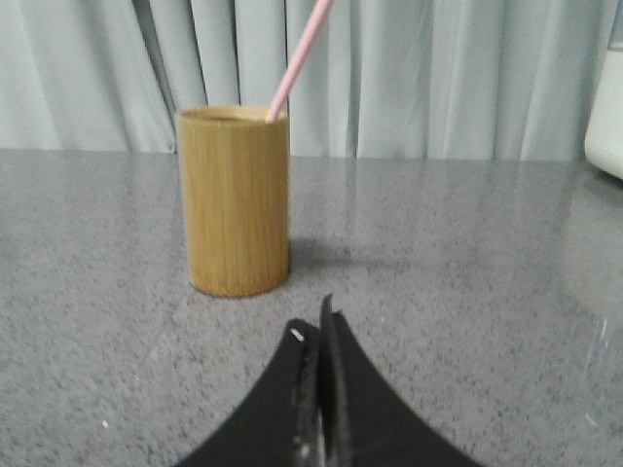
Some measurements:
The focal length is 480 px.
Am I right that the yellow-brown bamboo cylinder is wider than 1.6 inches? Yes.
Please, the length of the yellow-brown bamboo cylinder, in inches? 6.0 inches.
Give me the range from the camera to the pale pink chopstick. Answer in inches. 12.6 inches.
